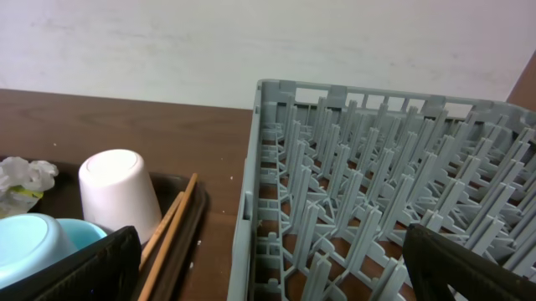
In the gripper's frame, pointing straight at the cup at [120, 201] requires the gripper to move down.
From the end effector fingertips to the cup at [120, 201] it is 205 millimetres.
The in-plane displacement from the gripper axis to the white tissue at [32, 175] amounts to 267 millimetres left and 83 millimetres down.
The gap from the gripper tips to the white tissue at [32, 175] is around 340 millimetres.
